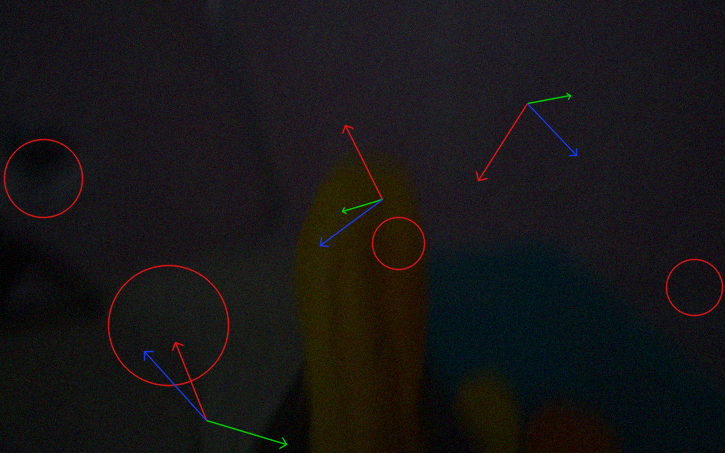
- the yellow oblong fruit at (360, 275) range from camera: 7.1 centimetres
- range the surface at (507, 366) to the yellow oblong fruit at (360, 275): 37.4 centimetres
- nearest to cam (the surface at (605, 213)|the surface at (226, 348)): the surface at (226, 348)
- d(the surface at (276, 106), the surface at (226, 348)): 69.7 centimetres
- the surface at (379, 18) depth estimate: 51.6 centimetres
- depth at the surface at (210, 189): 73.4 centimetres
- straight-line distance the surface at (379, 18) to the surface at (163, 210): 66.0 centimetres
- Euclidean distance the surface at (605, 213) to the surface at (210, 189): 92.7 centimetres
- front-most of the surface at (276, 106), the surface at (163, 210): the surface at (163, 210)
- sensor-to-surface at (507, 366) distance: 34.2 centimetres
